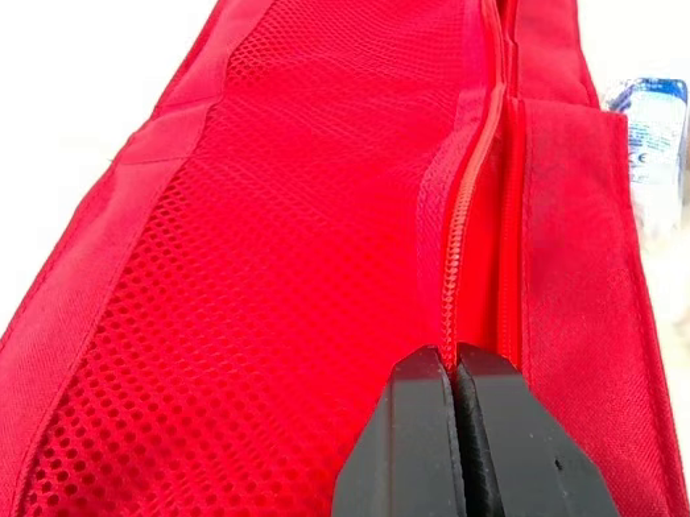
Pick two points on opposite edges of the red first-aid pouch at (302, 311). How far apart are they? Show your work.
Physical span ≈ 18.5 cm
Opposite edges: (17, 311), (649, 311)
Apparent span = 649 - 17 = 632 px
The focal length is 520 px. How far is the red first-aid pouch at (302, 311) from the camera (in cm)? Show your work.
Depth = focal length * physical span / apparent span = 520 * 18.5 / 632 = 15.2 cm
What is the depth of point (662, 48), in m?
0.266
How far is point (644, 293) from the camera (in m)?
0.140
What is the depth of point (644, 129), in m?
0.212
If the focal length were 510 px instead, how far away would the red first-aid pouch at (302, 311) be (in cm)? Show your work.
Depth = focal length * physical span / apparent span = 510 * 18.5 / 632 = 14.9 cm
